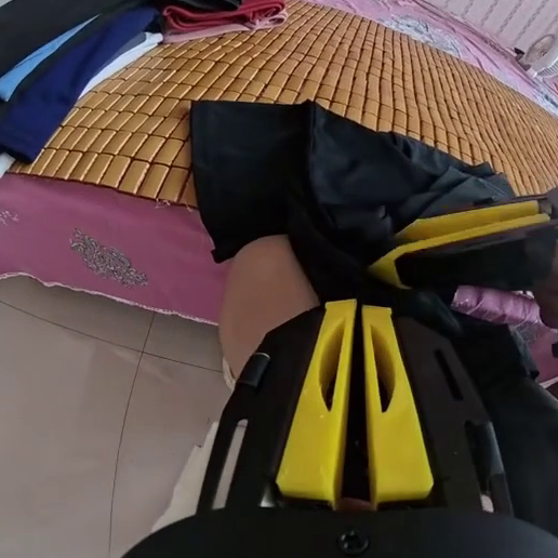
Could you estimate how far point (194, 360) is from the camera?
73.3 cm
Could you estimate how far point (185, 142) is from the camera?
33.1 cm
Could you estimate how far point (136, 373) is from the camera?
70.2 cm
Could you estimate how far point (309, 169) is from the camera?
27.6 cm
